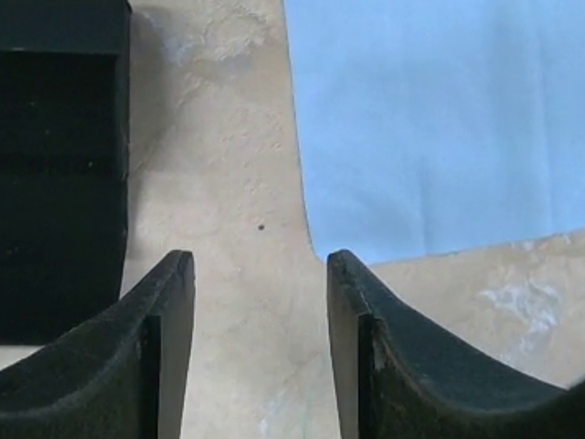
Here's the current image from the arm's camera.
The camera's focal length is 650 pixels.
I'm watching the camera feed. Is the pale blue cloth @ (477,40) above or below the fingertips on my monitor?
The pale blue cloth @ (477,40) appears above the fingertips in the photo.

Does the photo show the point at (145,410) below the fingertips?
Yes.

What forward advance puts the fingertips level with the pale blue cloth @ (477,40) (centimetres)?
Depth-wise, along the approach, the pale blue cloth @ (477,40) lies in front of the fingers by 9.5 centimetres.

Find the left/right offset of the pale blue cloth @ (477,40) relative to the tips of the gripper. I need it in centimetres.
The left-right offset of the pale blue cloth @ (477,40) with respect to the end effector is 7.3 centimetres right.

